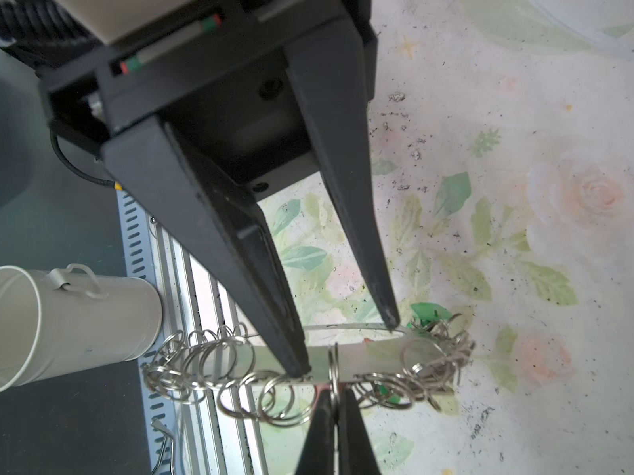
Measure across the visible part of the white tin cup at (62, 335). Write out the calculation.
Real size ≈ 8.8 cm
Edges: (61, 268), (63, 374)
Apparent size = √((63 − 61)² + (374 − 268)²) = 106 px
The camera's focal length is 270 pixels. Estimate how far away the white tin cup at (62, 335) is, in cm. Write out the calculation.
Distance = focal length × real size ÷ apparent size = 270 × 8.8 ÷ 106 = 22.4 cm
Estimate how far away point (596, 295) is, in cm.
23.8
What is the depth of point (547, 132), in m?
0.266
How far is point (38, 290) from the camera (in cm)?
21.1
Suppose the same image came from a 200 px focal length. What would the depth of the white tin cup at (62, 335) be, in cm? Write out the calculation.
Distance = focal length × real size ÷ apparent size = 200 × 8.8 ÷ 106 = 16.6 cm
